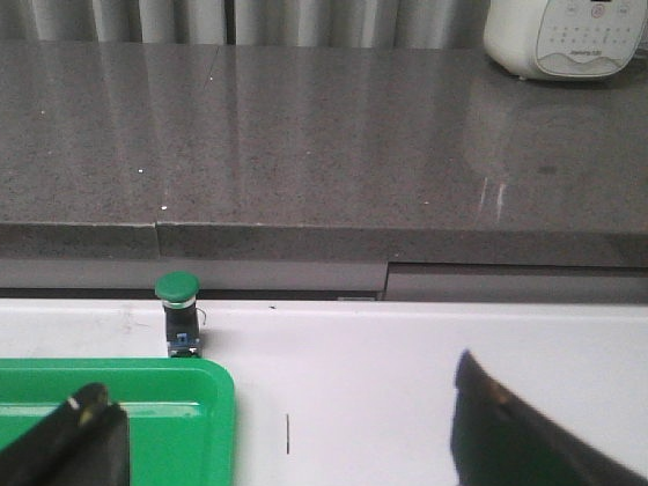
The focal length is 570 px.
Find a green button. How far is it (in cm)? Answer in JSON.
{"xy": [176, 286], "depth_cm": 48.9}
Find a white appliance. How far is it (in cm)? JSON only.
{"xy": [540, 39], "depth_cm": 83.0}
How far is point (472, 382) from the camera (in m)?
0.11
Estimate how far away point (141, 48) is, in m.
1.03
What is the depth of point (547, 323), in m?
0.57
